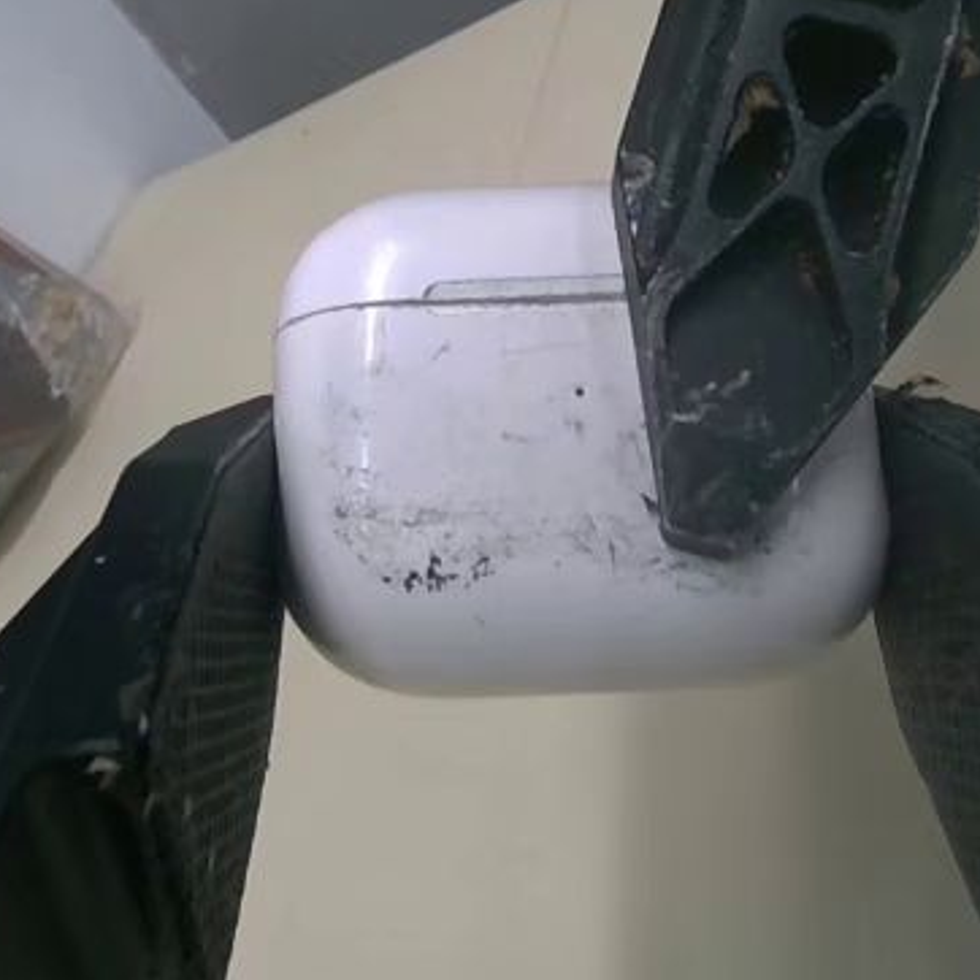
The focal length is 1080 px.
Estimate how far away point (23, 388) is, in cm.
52.4
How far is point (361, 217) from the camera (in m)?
0.095
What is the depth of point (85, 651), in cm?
6.3
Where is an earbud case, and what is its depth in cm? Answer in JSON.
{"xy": [475, 548], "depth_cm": 8.2}
